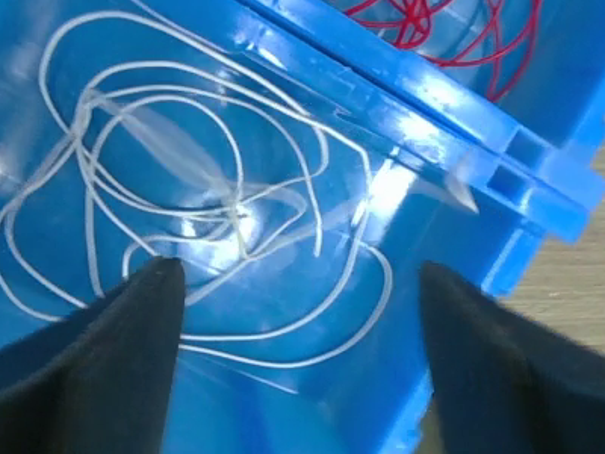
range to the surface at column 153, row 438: 12 cm
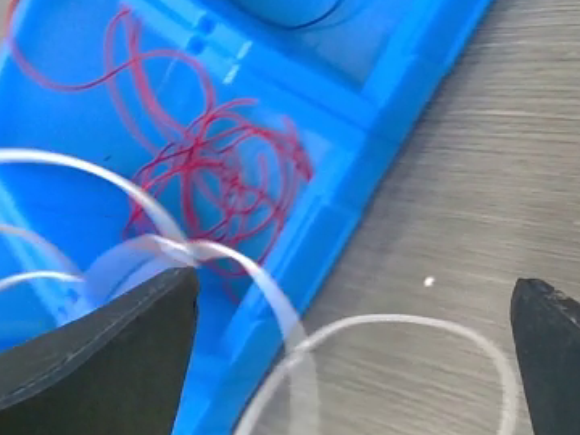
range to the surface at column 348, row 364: 35 cm
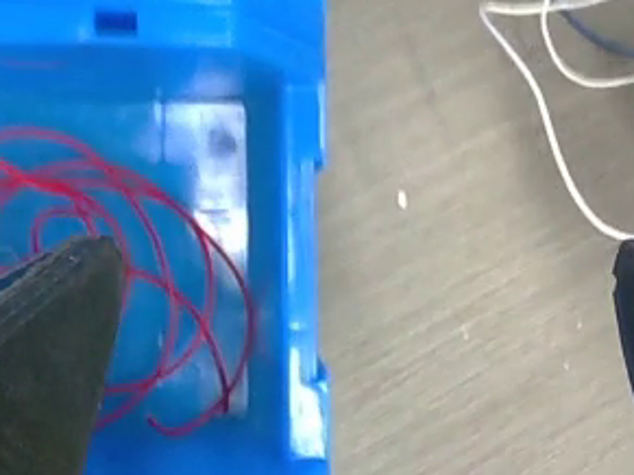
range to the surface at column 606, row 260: 37 cm
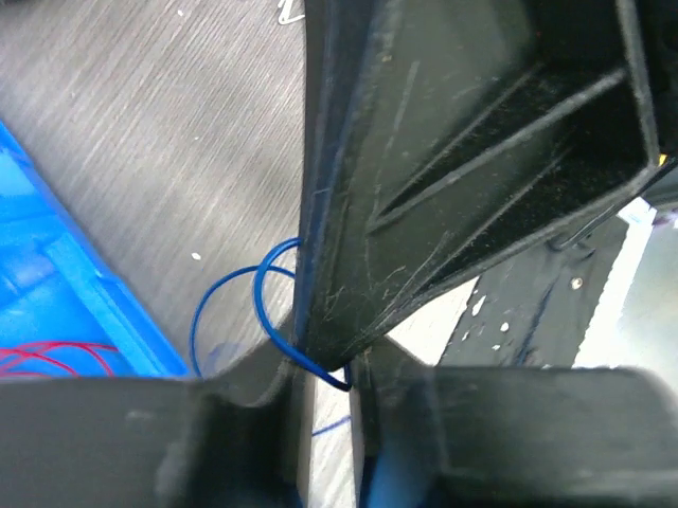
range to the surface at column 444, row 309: 32 cm
